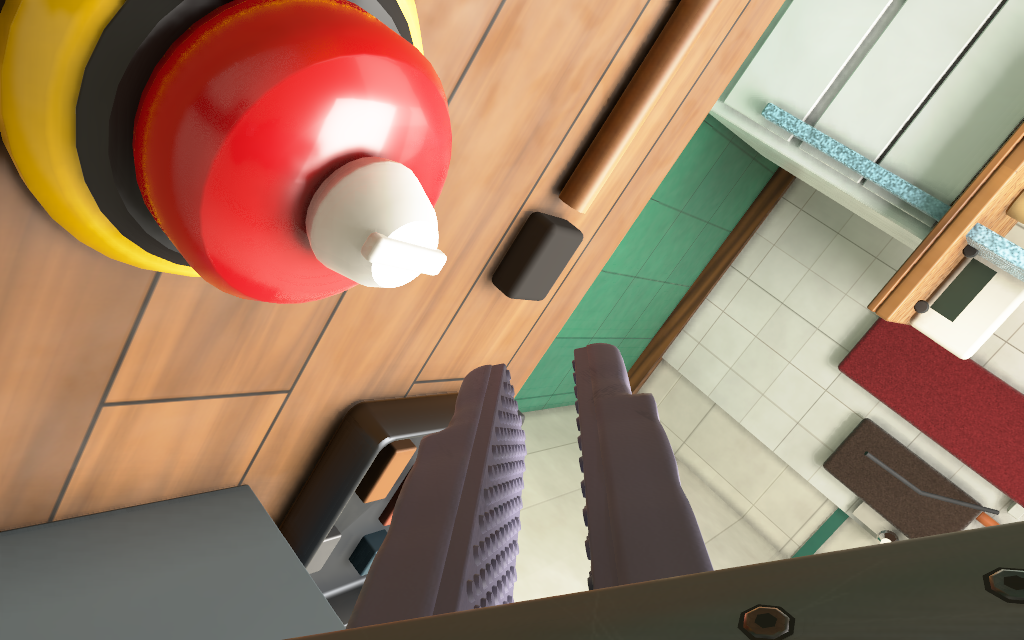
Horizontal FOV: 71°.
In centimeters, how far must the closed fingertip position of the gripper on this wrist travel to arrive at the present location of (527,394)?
261.7

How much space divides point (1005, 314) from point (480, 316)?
1962 mm

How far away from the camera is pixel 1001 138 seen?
170.3 centimetres

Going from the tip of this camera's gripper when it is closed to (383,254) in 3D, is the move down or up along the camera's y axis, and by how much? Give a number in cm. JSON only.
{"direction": "up", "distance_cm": 3.8}

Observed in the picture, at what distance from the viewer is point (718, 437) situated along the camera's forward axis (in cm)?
324.9

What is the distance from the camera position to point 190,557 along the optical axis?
1.166 feet

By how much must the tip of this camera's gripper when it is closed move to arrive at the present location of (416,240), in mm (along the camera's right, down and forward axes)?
(-38, -43, 28)

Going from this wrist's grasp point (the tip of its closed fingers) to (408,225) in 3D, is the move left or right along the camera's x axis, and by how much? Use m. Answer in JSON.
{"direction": "left", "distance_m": 0.039}

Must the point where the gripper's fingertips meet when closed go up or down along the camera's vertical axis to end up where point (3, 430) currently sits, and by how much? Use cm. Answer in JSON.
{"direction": "down", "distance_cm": 2.4}

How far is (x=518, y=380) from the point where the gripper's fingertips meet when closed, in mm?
402

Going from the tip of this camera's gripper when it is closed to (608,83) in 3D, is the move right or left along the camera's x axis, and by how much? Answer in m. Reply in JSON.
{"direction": "right", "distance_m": 0.046}

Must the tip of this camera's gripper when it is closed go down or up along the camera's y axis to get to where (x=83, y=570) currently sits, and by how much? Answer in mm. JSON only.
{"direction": "down", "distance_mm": 91}

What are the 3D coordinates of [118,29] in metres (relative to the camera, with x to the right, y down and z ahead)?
(-0.107, -0.079, 0.196)

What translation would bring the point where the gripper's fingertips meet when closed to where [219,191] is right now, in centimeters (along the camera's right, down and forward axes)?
(-8.9, -5.5, 1.2)

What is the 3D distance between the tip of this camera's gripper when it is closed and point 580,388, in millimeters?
32

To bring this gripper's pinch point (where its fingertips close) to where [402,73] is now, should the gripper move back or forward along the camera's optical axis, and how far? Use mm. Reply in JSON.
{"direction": "forward", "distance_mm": 29}

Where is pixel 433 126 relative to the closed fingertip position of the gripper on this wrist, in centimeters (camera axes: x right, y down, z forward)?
(-3.5, -8.2, 4.5)

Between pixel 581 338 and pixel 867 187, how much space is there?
1.213 meters

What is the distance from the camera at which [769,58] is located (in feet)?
6.586

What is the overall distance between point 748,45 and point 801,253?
276.2 cm
